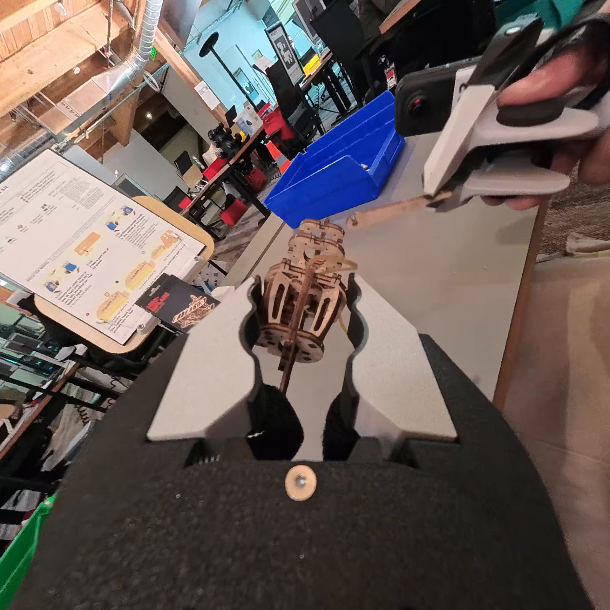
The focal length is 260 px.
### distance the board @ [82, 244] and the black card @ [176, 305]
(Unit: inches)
Around 10 in

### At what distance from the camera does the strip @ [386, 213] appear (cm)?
Around 13 cm

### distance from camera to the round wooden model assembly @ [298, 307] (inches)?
Around 5 in

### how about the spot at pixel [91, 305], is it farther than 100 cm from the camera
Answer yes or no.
No

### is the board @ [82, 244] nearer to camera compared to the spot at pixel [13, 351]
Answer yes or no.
Yes

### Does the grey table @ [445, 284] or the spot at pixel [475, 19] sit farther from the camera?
The spot at pixel [475, 19]

